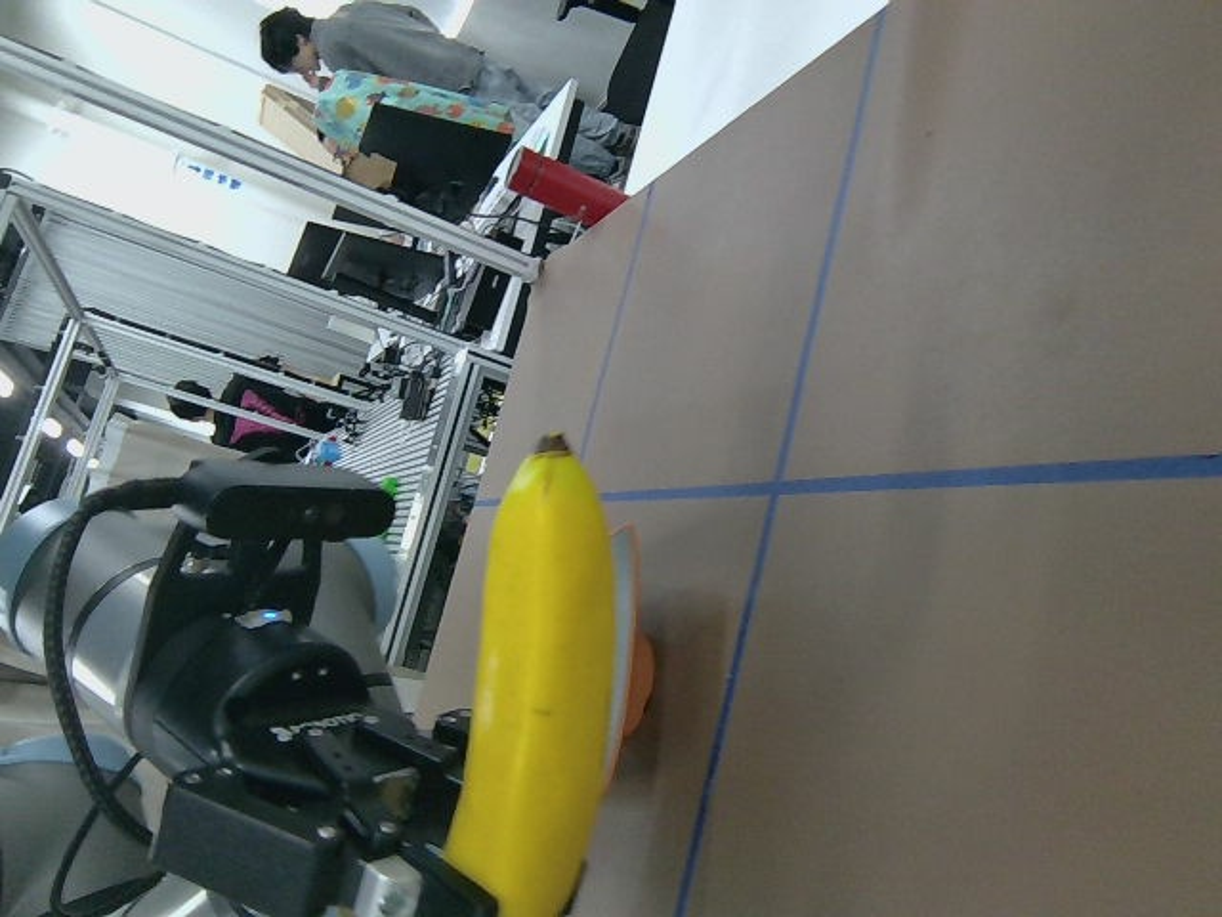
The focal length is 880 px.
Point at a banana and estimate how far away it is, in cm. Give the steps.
Pixel: (541, 717)
Edge pixels: (477, 667), (611, 687)
Size in pixels = sqrt((611 - 477)**2 + (687 - 667)**2) = 135 px
Actual size ~ 4.5 cm
Distance = focal length * actual size / size in pixels = 880 * 4.5 / 135 = 29.3 cm
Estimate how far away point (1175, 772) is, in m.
0.34
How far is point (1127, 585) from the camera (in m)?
0.38
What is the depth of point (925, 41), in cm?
63.7
